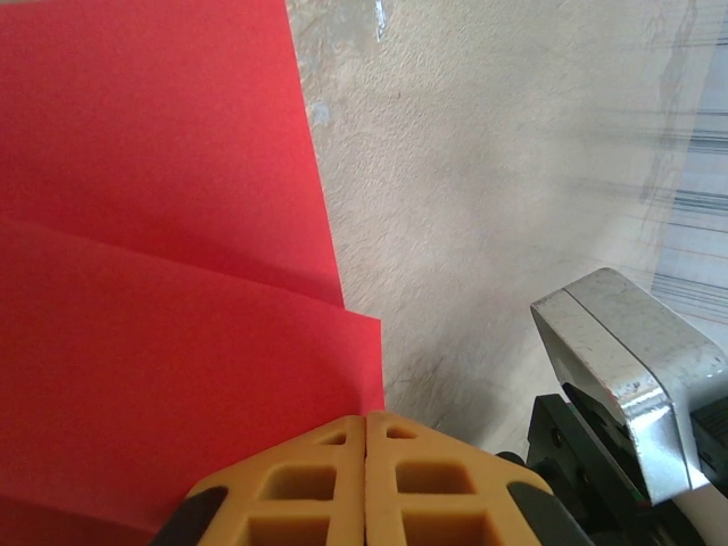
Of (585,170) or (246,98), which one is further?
(585,170)

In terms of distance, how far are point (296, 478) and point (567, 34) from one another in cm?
17.1

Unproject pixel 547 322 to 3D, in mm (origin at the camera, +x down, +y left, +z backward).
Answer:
(13, -47, -110)

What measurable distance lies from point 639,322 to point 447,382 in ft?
0.24

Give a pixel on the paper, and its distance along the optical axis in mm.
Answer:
(159, 284), 58 mm

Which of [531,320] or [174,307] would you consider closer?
[174,307]

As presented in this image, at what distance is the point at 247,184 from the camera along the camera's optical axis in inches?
2.78

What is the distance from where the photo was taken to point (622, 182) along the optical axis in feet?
0.94

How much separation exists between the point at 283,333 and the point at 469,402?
12.7cm

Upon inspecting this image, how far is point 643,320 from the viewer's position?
0.10 meters

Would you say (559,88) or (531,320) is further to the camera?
(531,320)

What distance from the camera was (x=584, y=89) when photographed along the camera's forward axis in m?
0.19

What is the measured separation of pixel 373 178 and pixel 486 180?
56mm

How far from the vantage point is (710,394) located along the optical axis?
0.08 meters

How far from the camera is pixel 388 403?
128 millimetres

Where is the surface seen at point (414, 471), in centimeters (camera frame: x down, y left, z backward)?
(3.3, -0.9, -7.2)

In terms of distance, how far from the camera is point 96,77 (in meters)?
0.05

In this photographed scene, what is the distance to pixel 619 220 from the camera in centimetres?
31.2
